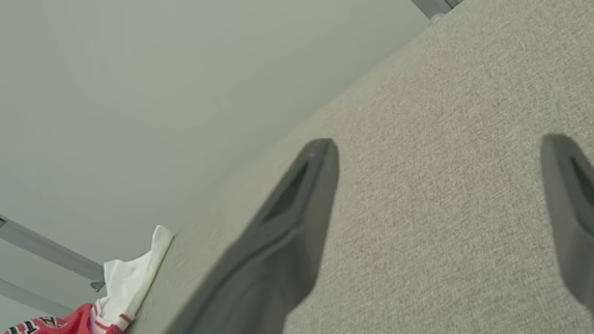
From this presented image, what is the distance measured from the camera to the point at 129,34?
847 mm

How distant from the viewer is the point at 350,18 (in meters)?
0.77

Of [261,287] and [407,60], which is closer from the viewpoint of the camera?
[261,287]

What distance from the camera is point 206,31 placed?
0.82 m

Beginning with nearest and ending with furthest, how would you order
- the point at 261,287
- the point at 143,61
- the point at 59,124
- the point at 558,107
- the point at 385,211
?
the point at 261,287 → the point at 558,107 → the point at 385,211 → the point at 143,61 → the point at 59,124

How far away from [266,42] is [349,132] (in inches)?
17.25

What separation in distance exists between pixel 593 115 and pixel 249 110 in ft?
2.40

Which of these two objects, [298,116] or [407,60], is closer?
[407,60]

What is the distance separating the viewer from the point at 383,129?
15.00 inches

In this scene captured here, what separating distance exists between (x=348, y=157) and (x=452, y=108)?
4.02 inches

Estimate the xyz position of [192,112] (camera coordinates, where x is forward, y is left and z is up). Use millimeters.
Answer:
(939, 175, 96)

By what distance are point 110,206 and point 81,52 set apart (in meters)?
0.36

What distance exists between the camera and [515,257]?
0.724 ft

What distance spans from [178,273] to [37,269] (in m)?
0.80

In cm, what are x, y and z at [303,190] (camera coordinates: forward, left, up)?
(9.3, -0.1, -0.4)

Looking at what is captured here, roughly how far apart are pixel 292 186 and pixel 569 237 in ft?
0.16

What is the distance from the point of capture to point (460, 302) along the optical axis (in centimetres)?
23.4

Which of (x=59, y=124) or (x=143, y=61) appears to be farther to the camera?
(x=59, y=124)

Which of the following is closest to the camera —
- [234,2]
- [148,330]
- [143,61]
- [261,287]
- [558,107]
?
[261,287]

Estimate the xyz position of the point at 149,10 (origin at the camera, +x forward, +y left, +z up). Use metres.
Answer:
(0.813, 0.217, 0.236)

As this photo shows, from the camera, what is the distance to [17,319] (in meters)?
1.15

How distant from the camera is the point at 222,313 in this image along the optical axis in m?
0.07

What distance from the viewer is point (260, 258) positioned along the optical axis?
81 millimetres
